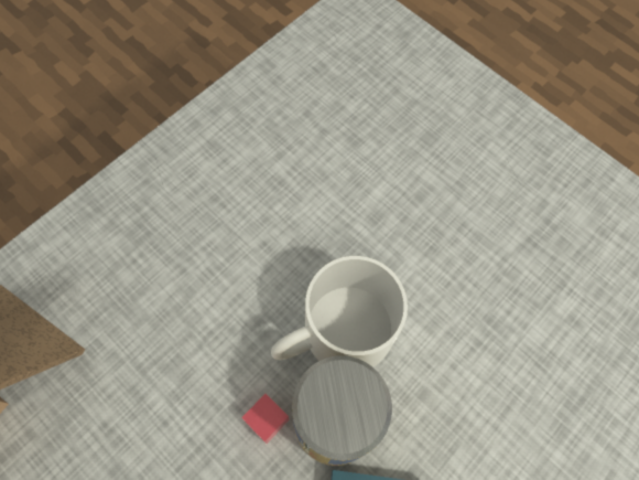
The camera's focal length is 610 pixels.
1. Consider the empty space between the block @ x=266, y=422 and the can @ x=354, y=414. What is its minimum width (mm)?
4
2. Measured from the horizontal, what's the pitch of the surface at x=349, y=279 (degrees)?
90
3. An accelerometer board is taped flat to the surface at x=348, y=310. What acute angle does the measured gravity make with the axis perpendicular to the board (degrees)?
0
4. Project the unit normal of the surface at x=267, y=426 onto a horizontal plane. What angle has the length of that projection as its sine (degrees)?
1
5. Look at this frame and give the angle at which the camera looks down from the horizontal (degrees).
68
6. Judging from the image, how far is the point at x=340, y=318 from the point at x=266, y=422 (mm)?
119
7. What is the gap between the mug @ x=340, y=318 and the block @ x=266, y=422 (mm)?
30
